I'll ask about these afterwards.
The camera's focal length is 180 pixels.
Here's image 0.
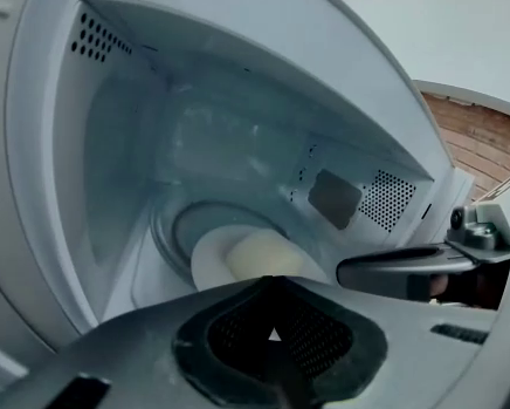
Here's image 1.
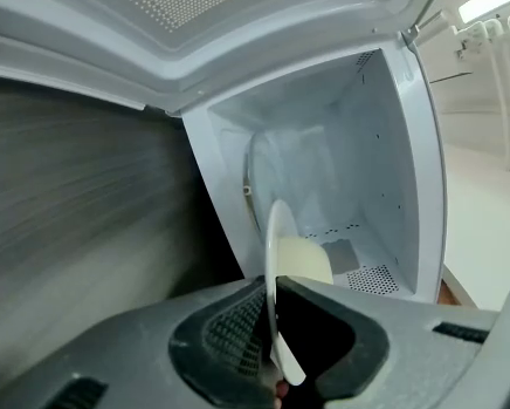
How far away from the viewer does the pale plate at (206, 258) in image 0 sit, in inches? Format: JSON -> {"value_in": 6.7}
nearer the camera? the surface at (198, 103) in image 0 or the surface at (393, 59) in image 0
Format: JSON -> {"value": "surface at (393, 59) in image 0"}
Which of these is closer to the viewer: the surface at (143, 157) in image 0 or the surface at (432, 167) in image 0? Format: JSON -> {"value": "surface at (432, 167) in image 0"}
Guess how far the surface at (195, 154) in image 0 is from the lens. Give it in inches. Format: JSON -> {"value_in": 12.4}
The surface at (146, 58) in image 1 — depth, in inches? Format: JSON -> {"value_in": 3.3}
